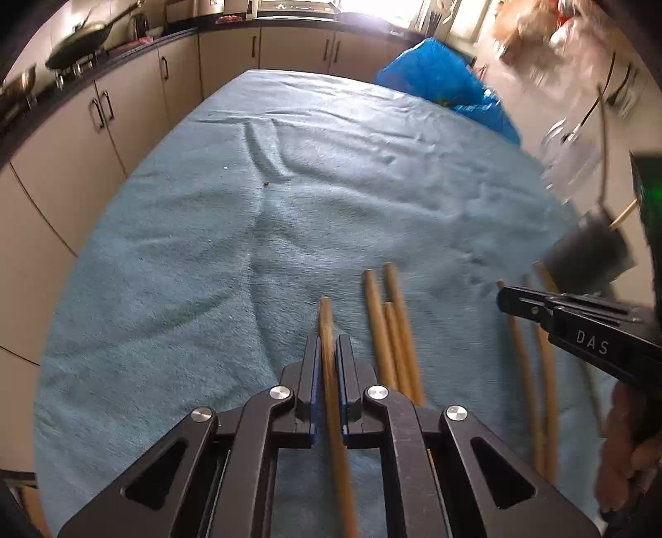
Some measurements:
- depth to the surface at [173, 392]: 10.2cm
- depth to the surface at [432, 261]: 17.2cm
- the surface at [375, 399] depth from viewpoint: 7.2cm
